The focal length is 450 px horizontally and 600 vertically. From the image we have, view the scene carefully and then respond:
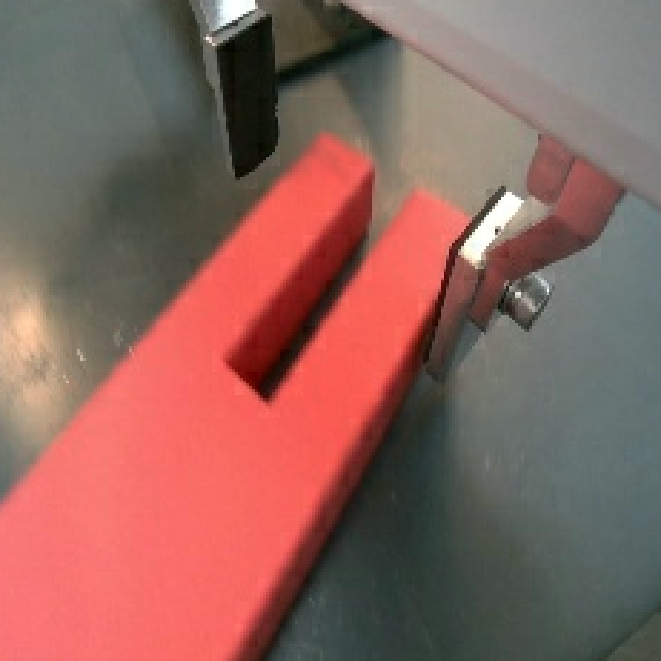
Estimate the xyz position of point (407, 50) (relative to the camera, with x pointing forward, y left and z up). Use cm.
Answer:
(22.7, -3.9, 10.7)

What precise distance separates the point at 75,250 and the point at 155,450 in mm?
95

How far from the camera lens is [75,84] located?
220mm

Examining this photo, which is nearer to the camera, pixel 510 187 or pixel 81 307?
pixel 81 307

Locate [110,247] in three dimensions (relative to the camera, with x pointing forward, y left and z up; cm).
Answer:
(17.2, 8.7, 2.5)

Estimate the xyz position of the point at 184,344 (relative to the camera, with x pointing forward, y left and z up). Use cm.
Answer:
(12.3, 4.1, -0.3)

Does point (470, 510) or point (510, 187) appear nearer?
point (470, 510)

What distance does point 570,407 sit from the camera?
0.140 meters

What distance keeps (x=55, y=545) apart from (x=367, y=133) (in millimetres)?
164

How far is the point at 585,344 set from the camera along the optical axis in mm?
150

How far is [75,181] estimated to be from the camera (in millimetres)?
189

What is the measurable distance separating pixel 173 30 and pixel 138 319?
0.148 meters

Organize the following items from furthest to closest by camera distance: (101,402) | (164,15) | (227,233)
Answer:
(164,15)
(227,233)
(101,402)

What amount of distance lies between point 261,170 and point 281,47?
0.198 feet

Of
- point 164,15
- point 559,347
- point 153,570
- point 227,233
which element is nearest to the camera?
point 153,570

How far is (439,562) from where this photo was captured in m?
0.121

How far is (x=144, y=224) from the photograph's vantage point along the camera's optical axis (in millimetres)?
177

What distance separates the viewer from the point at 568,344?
150 mm

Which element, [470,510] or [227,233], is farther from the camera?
[227,233]

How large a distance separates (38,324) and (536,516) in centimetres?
17.1

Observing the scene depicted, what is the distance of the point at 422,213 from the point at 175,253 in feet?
0.305

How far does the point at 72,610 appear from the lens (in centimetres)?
9.3

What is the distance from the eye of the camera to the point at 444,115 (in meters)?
0.203
